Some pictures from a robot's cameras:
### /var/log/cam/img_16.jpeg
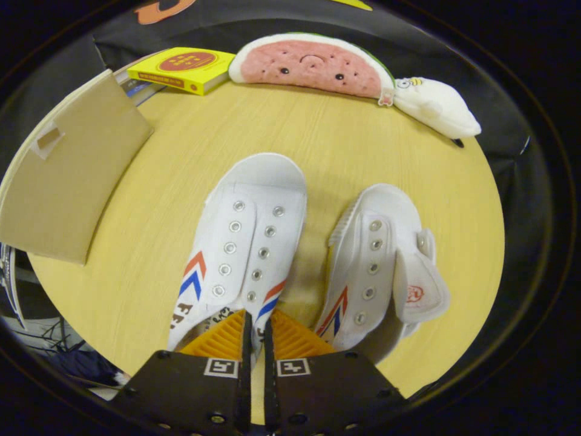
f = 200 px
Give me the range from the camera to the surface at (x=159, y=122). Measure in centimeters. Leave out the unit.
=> 23.7
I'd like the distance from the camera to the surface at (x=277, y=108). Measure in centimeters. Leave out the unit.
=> 26.1
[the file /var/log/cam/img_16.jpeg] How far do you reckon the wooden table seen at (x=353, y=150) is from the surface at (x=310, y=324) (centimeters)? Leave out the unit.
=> 23.7
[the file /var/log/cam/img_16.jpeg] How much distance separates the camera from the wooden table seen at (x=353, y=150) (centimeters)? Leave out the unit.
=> 23.6
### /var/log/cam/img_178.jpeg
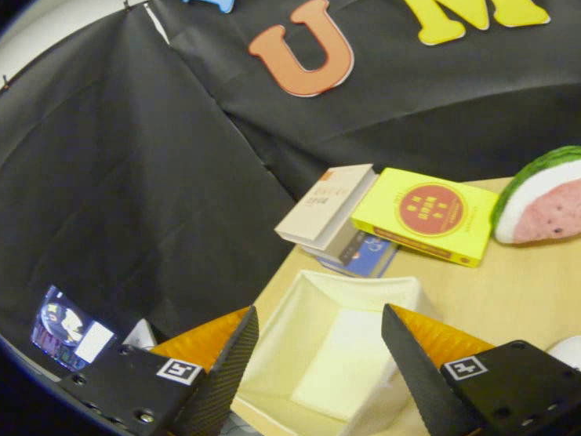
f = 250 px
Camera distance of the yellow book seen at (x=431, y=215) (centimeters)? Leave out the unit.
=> 42.3
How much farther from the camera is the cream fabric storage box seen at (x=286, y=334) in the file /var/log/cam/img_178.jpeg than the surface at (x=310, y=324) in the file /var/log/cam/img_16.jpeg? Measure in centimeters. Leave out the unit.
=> 20.1
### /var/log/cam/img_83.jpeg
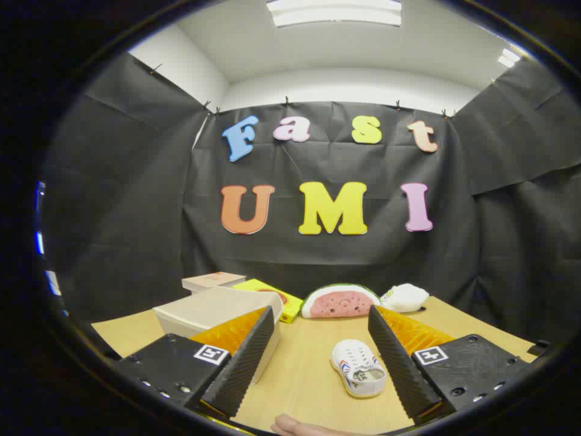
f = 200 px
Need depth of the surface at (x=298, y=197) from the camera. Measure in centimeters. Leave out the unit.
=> 107.5
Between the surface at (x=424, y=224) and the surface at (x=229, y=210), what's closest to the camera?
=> surface at (x=424, y=224)
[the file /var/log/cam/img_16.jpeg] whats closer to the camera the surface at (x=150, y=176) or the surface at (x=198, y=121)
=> surface at (x=150, y=176)
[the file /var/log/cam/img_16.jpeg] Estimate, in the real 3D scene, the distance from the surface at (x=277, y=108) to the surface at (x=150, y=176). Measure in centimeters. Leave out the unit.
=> 22.0
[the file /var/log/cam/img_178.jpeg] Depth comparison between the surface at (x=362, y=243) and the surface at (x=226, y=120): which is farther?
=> surface at (x=226, y=120)
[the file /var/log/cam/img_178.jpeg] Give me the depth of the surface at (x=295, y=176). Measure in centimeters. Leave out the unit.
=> 102.0
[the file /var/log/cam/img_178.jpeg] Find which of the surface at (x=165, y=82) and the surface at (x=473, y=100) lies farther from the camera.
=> surface at (x=165, y=82)
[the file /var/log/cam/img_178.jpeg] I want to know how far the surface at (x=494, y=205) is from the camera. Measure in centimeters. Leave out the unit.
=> 35.2
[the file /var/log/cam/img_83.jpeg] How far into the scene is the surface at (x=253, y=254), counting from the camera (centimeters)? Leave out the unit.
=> 105.7
